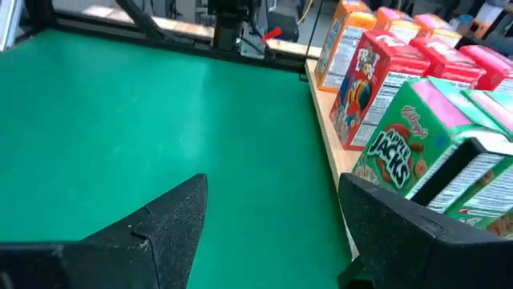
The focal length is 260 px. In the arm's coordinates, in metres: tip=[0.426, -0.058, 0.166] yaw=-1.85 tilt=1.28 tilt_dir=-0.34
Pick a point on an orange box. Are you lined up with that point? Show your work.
Orange box: pixel (435, 28)
Going straight down, the gripper lands: below the picture
Error right in the picture ≈ 0.237 m
Error up in the picture ≈ 0.303 m
Picture right, in the arm's axes = (cos(yaw), sin(yaw)) = (cos(-1.85), sin(-1.85)) = (-0.276, -0.961)
Picture up, in the arm's axes = (-sin(yaw), cos(yaw)) = (0.961, -0.276)
Move = error right × picture right + error up × picture up = 0.237 × (-0.276, -0.961) + 0.303 × (0.961, -0.276) = (0.226, -0.311) m
Target = tip + move = (0.426, -0.058) + (0.226, -0.311) = (0.652, -0.369) m
Distance to move = √(0.226² + (-0.311)²) = 0.384 m
Lined up (within 0.02 m)? 0.384 ≥ 0.02, so no
